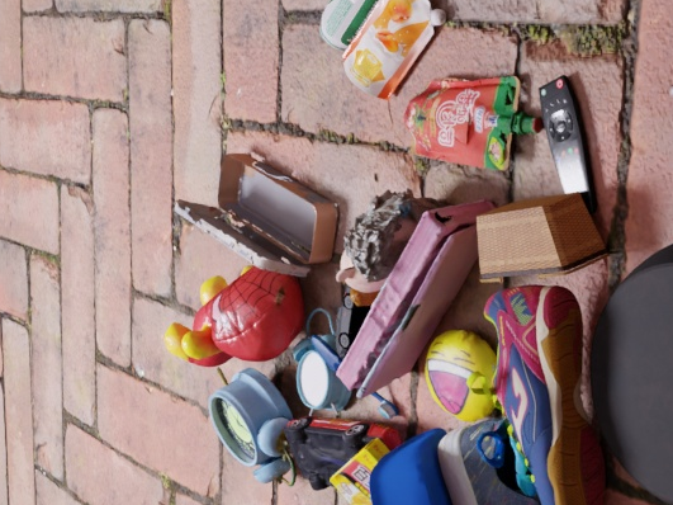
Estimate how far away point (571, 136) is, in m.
1.016
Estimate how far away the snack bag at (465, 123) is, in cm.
109.7
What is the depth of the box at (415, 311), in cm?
114.1
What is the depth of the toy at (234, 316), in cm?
138.9
